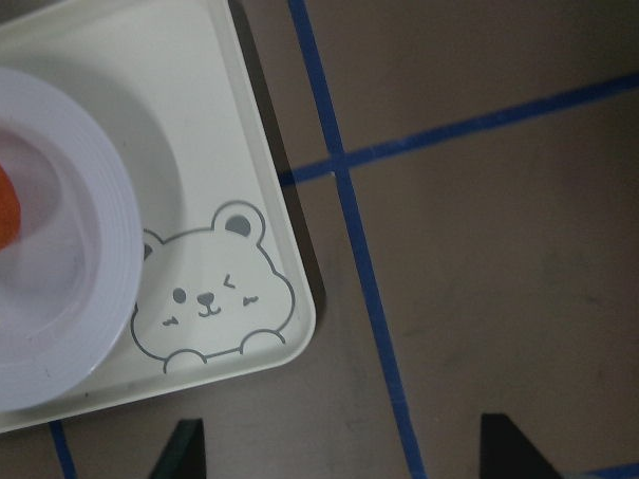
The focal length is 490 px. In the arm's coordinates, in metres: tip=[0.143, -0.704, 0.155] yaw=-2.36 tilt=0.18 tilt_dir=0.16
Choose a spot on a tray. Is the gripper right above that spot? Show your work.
Tray: pixel (224, 309)
Spot straight below the gripper: (358, 339)
Error right in the image ≈ -0.088 m
Error up in the image ≈ 0.021 m
Image right, in the arm's axes = (cos(yaw), sin(yaw)) = (cos(-2.36), sin(-2.36)) = (-0.710, -0.704)
Image up, in the arm's axes = (-sin(yaw), cos(yaw)) = (0.704, -0.710)
Move = error right * image right + error up * image up = -0.088 * (-0.710, -0.704) + 0.021 * (0.704, -0.710) = (0.077, 0.047) m
New position = tip + move = (0.143, -0.704) + (0.077, 0.047) = (0.220, -0.657) m
Distance to move = sqrt(0.077^2 + 0.047^2) = 0.090 m
Lined up (within 0.02 m)? 0.090 >= 0.02, so no
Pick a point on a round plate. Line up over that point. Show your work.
Round plate: pixel (49, 301)
Spot straight below the gripper: (358, 339)
Error right in the image ≈ -0.213 m
Error up in the image ≈ 0.027 m
Image right, in the arm's axes = (cos(yaw), sin(yaw)) = (cos(-2.36), sin(-2.36)) = (-0.710, -0.704)
Image up, in the arm's axes = (-sin(yaw), cos(yaw)) = (0.704, -0.710)
Move = error right * image right + error up * image up = -0.213 * (-0.710, -0.704) + 0.027 * (0.704, -0.710) = (0.170, 0.131) m
New position = tip + move = (0.143, -0.704) + (0.170, 0.131) = (0.313, -0.573) m
Distance to move = sqrt(0.170^2 + 0.131^2) = 0.215 m
Lined up to begin with (within 0.02 m)? 0.215 >= 0.02, so no
